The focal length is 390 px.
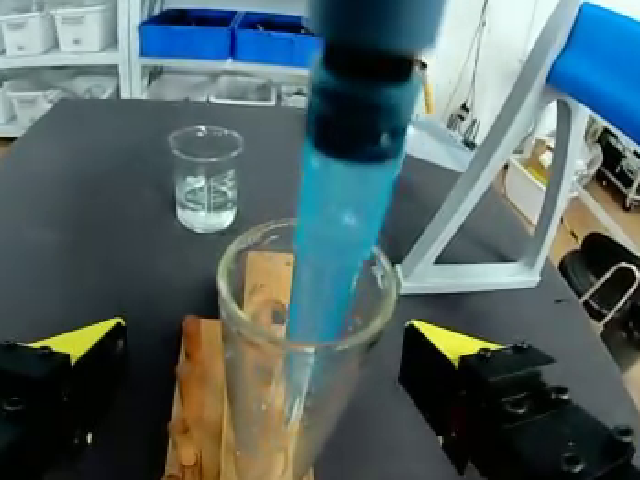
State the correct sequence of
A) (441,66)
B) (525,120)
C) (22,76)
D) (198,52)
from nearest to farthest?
(525,120) → (198,52) → (22,76) → (441,66)

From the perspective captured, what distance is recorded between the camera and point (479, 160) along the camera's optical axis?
0.267 m

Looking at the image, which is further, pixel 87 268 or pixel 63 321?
pixel 87 268

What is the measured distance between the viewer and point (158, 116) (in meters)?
0.526

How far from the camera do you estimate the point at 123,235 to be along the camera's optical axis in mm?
326

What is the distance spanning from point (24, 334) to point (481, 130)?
2897 mm

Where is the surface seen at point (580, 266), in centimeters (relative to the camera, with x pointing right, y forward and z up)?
(81.3, 100.6, -10.9)

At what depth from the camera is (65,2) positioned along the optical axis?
4.961 feet

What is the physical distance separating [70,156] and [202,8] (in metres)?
1.864

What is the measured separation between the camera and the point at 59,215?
1.064 ft

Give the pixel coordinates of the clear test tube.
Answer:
(290,385)

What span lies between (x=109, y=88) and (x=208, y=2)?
0.749m

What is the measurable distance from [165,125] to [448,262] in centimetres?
41.7

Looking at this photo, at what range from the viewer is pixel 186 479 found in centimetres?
17.2

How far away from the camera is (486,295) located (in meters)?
0.348

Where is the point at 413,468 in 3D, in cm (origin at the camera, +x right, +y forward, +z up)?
(6.4, 21.4, -14.8)

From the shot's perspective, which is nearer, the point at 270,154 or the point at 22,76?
the point at 270,154

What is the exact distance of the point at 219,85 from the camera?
1.889 m
